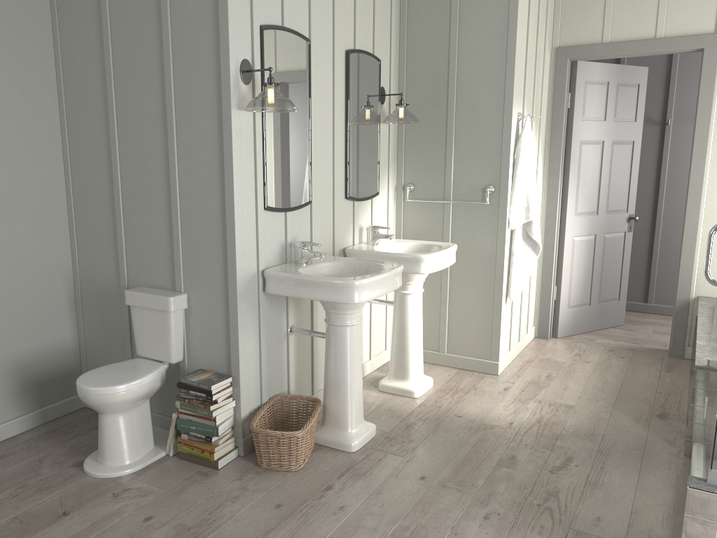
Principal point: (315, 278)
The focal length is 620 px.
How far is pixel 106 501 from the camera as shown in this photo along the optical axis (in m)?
2.64

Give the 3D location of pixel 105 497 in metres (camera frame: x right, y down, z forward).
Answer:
(-0.91, 0.94, 2.67)

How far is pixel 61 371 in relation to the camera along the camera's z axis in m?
3.48

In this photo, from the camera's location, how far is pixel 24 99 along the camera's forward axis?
313 centimetres

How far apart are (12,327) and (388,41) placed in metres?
2.79

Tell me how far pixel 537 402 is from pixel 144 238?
2426 millimetres

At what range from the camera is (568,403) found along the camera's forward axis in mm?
3634

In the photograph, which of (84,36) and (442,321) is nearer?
(84,36)

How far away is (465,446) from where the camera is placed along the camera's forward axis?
3.11 meters

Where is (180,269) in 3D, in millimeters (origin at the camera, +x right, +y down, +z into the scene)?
(-660, -46, 3027)

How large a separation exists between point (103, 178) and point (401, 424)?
205 cm

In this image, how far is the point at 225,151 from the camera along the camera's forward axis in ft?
9.03

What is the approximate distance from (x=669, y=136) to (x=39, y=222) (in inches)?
199

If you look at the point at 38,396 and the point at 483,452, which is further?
the point at 38,396

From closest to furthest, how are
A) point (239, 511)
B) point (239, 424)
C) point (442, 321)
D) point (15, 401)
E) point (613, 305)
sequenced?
point (239, 511) → point (239, 424) → point (15, 401) → point (442, 321) → point (613, 305)

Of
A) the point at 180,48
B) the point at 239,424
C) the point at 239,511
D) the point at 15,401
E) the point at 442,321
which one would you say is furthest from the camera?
the point at 442,321

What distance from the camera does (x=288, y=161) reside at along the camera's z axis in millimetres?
3090

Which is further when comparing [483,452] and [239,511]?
[483,452]

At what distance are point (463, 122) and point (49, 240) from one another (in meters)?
2.58

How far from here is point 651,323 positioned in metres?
5.32

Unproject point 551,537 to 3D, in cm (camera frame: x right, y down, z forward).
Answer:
(90, 99, 237)

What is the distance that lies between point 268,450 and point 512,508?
1081 mm

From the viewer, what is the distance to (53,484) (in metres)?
2.78
